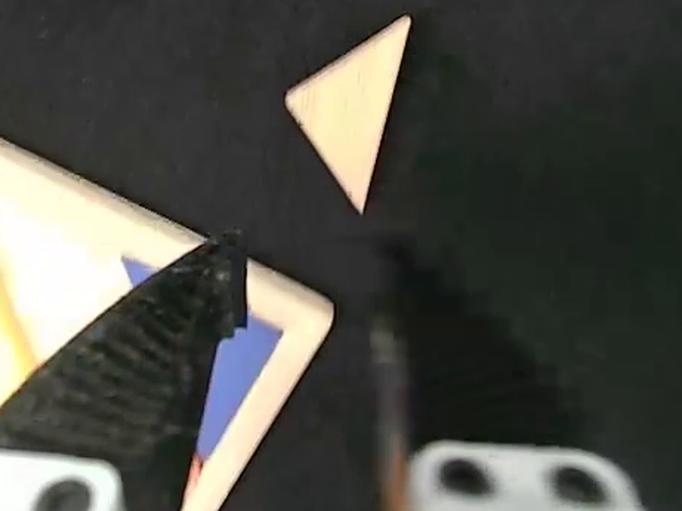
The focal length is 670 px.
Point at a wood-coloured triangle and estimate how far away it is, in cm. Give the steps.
Position in the image: (351, 107)
Edges: (291, 90), (388, 115)
Apparent span = √((388 - 291)² + (115 - 90)²) = 100 px
Actual span ≈ 2.4 cm
Distance from the camera = focal length × actual span / apparent span = 670 × 2.4 / 100 = 16.1 cm
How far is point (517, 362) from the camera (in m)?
0.096
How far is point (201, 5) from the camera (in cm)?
16.6
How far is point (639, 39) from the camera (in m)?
0.169
